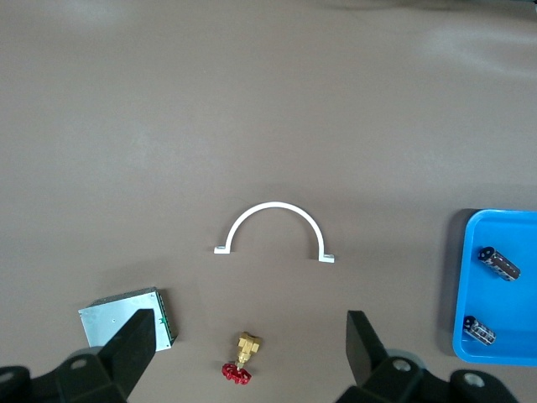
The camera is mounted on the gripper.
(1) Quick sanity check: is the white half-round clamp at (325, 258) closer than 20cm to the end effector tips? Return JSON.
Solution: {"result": false}
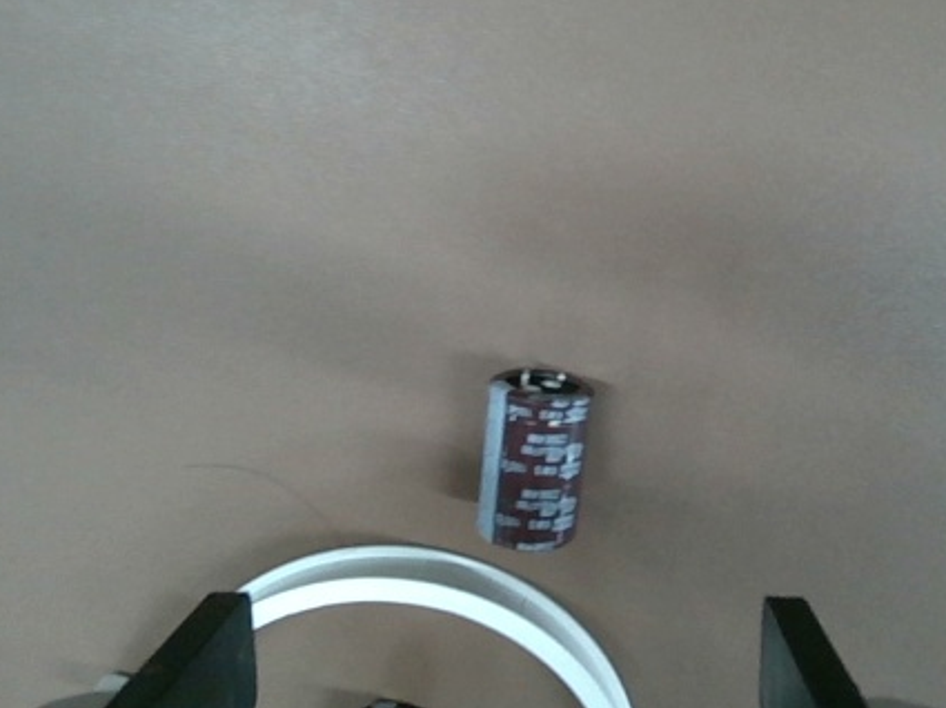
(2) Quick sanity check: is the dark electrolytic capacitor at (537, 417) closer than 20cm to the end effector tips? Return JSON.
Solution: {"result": true}
